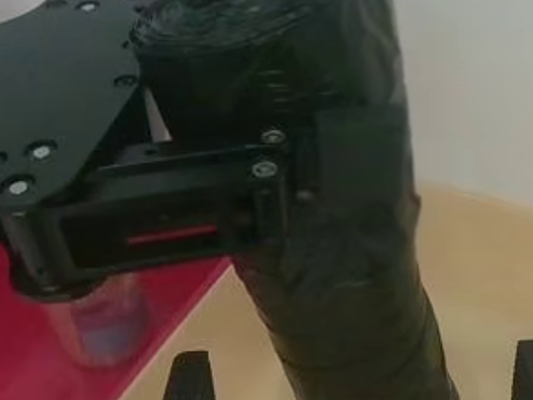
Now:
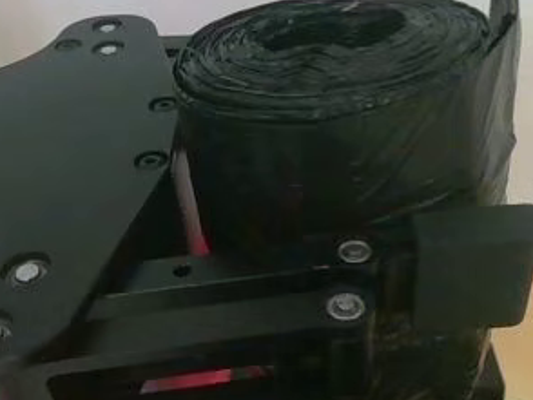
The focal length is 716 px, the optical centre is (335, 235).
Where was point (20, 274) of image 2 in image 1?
[37, 153]
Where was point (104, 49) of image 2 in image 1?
[85, 7]
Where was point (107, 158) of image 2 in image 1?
[91, 75]
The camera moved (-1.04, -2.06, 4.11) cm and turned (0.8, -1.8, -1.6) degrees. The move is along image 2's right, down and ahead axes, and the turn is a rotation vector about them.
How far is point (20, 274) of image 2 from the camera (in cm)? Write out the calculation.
In image 1: (37, 153)
Lens distortion: small
Without the rotation = (37, 153) rotated by (-0.8, 1.8, 1.6) degrees = (66, 156)
Shift in y = 156 − 274 = -118 px
Pixels from centre = 156 − 235 = -79 px
Depth = (focal length × move down − pixels from centre × move ahead) / shift = (716 × (-2.06) − (-79) × 4.11) / (-118) = (-1474.96 − (-324.69)) / (-118) = -1150.27 / (-118) = 9.7 cm
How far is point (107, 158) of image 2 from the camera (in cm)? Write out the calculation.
In image 1: (91, 75)
Lens distortion: small
Without the rotation = (91, 75) rotated by (-0.8, 1.8, 1.6) degrees = (121, 81)
Shift in y = 81 − 158 = -77 px
Pixels from centre = 81 − 235 = -154 px
Depth = (focal length × move down − pixels from centre × move ahead) / shift = (716 × (-2.06) − (-154) × 4.11) / (-77) = (-1474.96 − (-632.94)) / (-77) = -842.02 / (-77) = 10.9 cm
